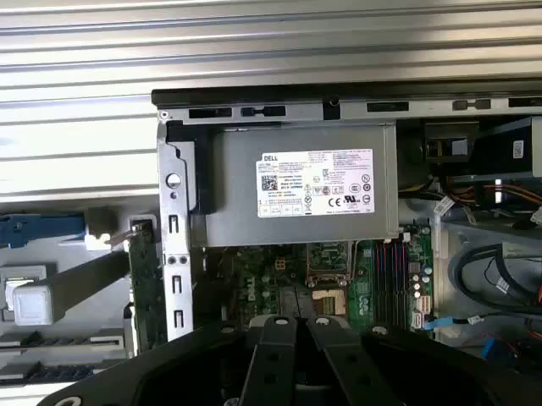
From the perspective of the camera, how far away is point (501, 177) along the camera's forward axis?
0.838 feet

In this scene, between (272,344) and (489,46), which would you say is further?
(489,46)

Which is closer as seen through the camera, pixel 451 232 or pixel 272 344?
pixel 272 344

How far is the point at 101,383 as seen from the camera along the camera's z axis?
0.265ft

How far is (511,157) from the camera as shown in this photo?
24.3 centimetres

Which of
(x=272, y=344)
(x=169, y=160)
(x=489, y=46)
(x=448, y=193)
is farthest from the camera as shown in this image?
(x=489, y=46)

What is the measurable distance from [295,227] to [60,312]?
0.615ft

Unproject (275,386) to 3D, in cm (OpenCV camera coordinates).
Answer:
(0.1, 4.2, 7.8)

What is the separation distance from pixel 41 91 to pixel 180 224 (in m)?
0.295

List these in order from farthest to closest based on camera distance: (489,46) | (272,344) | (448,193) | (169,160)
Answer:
(489,46) → (448,193) → (169,160) → (272,344)

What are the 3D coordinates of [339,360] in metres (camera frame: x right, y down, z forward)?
(0.018, 0.041, 0.089)

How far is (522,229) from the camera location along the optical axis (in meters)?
0.282

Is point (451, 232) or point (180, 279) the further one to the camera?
point (451, 232)

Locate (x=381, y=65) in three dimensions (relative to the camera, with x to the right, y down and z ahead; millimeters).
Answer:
(122, -157, 370)

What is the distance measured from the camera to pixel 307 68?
370mm

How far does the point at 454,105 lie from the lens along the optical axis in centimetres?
21.2

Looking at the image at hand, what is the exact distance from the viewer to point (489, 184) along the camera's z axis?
1.141 feet

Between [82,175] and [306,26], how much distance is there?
0.987 ft

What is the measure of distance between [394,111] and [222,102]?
0.358ft

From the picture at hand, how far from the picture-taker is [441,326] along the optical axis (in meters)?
0.390

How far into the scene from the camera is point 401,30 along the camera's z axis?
36.8 cm

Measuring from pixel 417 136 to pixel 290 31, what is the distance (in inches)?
7.15

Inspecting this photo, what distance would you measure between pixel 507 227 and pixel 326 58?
249 mm
